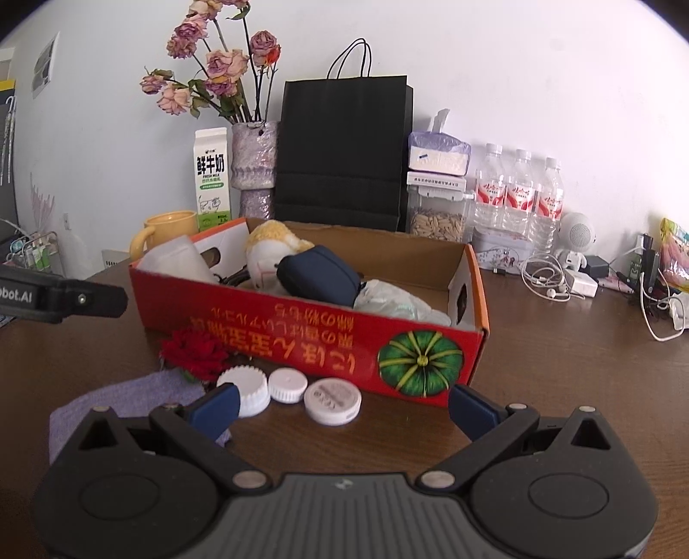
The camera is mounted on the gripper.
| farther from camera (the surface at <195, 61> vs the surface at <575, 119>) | The surface at <195, 61>. |
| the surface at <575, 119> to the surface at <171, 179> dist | 106 cm. |
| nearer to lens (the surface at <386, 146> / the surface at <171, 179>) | The surface at <386, 146>. |
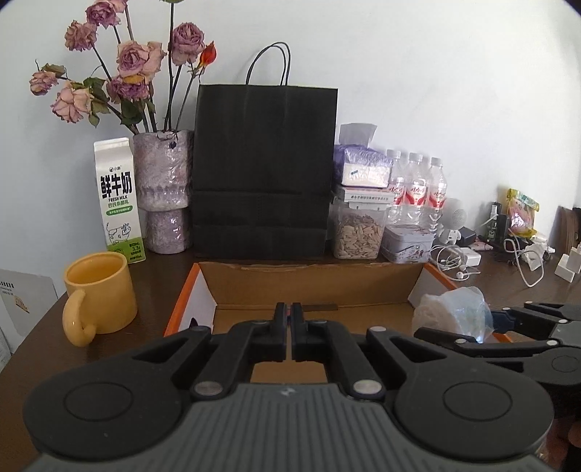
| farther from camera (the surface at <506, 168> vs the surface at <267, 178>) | The surface at <506, 168>. |
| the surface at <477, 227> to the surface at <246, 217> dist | 67 cm. |
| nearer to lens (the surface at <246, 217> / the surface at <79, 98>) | The surface at <79, 98>. |
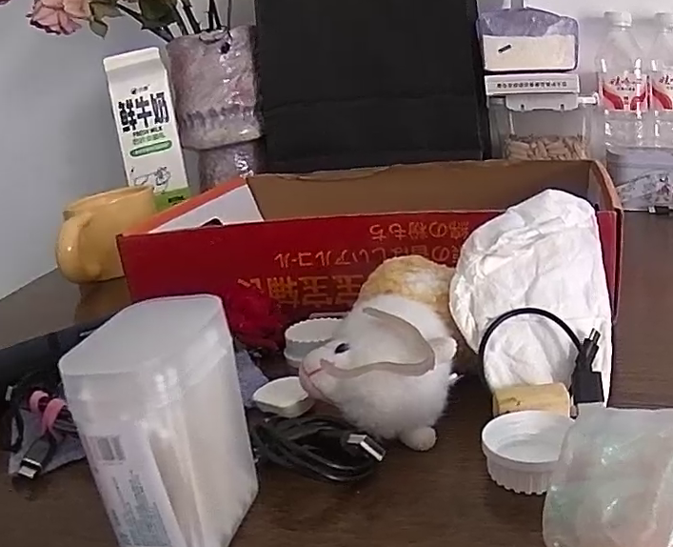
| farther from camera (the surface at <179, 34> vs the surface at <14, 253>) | The surface at <14, 253>. |
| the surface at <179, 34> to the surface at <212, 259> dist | 55 cm. |
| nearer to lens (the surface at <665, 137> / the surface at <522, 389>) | The surface at <522, 389>. |
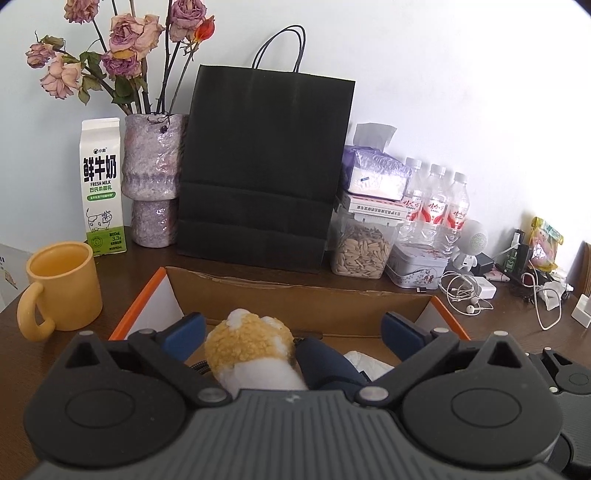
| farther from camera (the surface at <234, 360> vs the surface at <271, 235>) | The surface at <271, 235>. |
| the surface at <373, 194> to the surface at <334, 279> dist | 16 cm. |
